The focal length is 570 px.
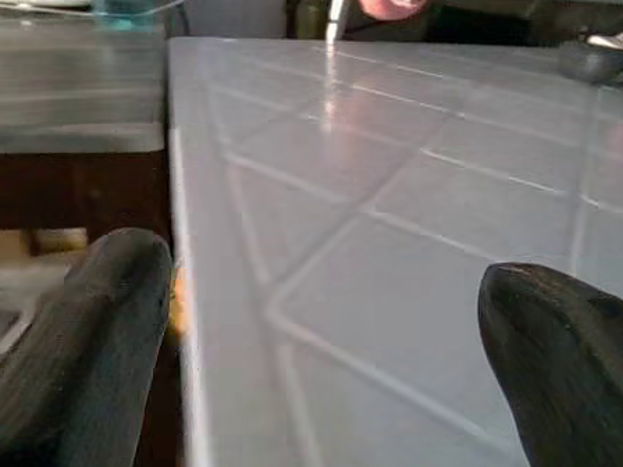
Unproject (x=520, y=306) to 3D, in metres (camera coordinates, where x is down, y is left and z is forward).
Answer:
(0.012, -0.033, 0.091)

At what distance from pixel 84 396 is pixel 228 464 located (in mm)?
106

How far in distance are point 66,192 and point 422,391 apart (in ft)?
1.133

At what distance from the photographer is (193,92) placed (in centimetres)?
47.8

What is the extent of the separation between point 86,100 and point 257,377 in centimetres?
33.0

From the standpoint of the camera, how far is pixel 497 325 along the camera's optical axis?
9.8 centimetres

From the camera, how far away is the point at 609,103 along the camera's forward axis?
21.97 inches

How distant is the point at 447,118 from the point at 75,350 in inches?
17.21

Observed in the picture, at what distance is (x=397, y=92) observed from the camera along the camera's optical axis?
0.528 meters

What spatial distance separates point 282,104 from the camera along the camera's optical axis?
465mm

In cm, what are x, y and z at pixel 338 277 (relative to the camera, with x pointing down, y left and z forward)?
(1.9, -1.2, 24.5)

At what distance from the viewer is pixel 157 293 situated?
0.309 ft

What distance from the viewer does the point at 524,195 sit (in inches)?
13.38

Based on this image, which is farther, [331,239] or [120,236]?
[331,239]

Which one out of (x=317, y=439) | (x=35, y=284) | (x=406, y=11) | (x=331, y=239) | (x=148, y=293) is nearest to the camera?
(x=148, y=293)

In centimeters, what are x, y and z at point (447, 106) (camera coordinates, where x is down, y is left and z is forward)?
(-11.2, -11.9, 49.8)

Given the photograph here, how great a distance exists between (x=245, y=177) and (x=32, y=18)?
1.697 feet

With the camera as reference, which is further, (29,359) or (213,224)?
(213,224)

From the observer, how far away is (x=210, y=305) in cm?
22.2

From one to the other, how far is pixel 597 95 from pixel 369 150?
0.332 metres

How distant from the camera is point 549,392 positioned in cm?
8.0

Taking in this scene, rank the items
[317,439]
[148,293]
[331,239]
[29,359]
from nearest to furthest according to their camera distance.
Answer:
1. [29,359]
2. [148,293]
3. [317,439]
4. [331,239]

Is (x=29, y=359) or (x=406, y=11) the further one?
(x=406, y=11)
